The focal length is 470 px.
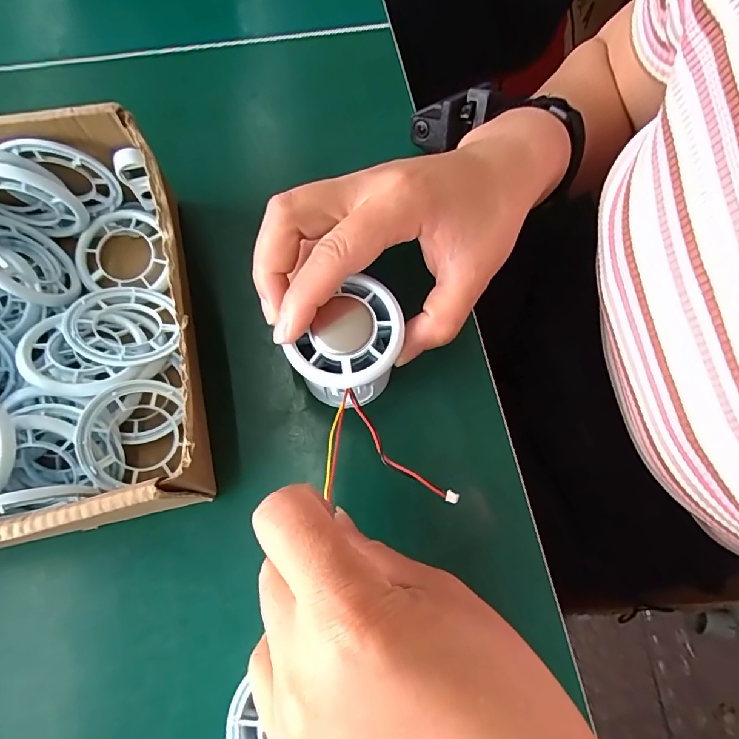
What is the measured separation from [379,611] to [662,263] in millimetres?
203

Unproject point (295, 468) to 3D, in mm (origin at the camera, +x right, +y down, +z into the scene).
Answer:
(-40, 55, 255)

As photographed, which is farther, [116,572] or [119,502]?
[116,572]

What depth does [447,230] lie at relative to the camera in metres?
0.220

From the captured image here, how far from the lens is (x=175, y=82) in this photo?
1.239ft

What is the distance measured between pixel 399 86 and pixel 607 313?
30.3 cm

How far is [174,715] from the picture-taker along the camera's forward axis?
0.710ft

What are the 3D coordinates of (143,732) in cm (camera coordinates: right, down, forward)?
(-10.6, 17.1, 21.5)

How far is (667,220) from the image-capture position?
0.713ft

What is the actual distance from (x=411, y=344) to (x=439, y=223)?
57mm

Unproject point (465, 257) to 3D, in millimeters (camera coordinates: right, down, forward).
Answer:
(47, -53, 225)

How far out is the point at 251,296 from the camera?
290 mm

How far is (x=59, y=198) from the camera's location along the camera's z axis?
25.4 centimetres

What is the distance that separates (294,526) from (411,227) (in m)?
0.139

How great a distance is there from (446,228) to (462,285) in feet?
0.089

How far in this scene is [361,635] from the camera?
0.115m

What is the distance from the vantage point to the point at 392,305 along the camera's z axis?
224 mm

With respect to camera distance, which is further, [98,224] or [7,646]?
[98,224]

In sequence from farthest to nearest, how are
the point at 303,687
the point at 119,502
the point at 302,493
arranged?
the point at 119,502
the point at 302,493
the point at 303,687

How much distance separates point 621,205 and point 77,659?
0.358 m

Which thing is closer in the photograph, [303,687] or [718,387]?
[303,687]

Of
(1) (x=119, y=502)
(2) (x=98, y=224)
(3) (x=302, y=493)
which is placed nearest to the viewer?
(3) (x=302, y=493)

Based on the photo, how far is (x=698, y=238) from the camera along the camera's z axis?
203 millimetres
